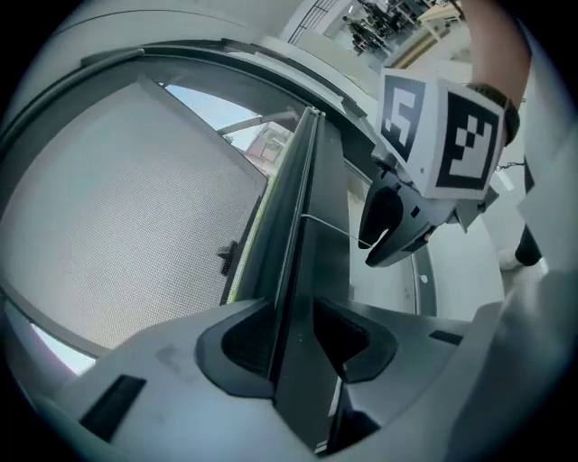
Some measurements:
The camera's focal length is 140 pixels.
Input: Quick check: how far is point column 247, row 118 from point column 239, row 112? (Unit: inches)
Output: approx. 1.6 inches
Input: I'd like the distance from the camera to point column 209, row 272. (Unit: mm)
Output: approx. 372 millimeters
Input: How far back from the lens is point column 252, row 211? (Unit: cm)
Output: approx. 52.3 centimeters
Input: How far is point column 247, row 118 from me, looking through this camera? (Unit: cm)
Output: approx. 39.1 centimeters
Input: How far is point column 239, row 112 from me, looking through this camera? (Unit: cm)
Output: approx. 37.7 centimeters
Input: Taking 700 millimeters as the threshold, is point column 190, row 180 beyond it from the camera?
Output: no
